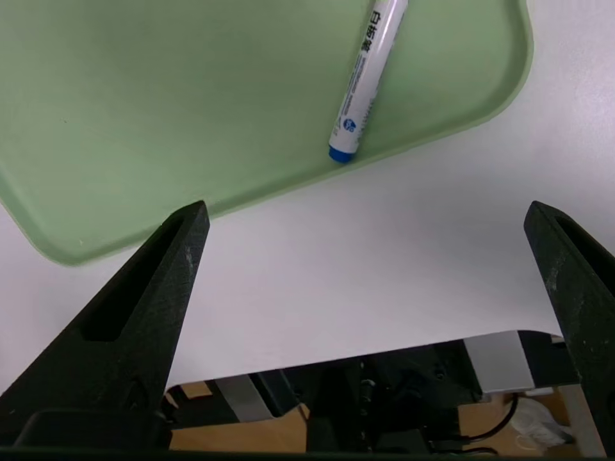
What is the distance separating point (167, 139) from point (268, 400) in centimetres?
36.2

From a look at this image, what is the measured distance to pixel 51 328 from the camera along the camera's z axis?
42.7 centimetres

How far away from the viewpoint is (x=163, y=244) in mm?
102

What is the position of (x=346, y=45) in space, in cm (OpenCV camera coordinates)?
(2.1, -10.0, 22.3)

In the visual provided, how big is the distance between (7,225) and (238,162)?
0.805 ft

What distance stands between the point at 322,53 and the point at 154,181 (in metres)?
0.15

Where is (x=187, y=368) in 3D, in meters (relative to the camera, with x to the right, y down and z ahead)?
(-0.111, 0.128, 0.389)

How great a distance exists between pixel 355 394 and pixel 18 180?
351 millimetres

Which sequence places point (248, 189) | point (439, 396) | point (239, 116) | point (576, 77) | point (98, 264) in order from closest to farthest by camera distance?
1. point (576, 77)
2. point (239, 116)
3. point (248, 189)
4. point (98, 264)
5. point (439, 396)

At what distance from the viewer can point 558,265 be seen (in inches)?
3.82

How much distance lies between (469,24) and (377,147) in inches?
3.06

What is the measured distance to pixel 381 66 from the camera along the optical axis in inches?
8.28

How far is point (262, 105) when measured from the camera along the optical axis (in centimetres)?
25.3

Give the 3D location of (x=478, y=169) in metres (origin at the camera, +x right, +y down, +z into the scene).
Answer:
(0.097, -0.035, 0.230)

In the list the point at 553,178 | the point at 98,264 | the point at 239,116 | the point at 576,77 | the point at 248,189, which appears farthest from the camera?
the point at 98,264

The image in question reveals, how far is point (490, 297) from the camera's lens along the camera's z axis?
26.2 centimetres

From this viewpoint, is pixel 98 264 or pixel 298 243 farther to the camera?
pixel 98 264

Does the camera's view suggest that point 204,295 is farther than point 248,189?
Yes

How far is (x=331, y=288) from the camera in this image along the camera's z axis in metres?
0.30

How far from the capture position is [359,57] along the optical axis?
21.2cm

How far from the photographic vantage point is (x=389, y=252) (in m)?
0.27

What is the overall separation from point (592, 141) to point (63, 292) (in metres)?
0.43
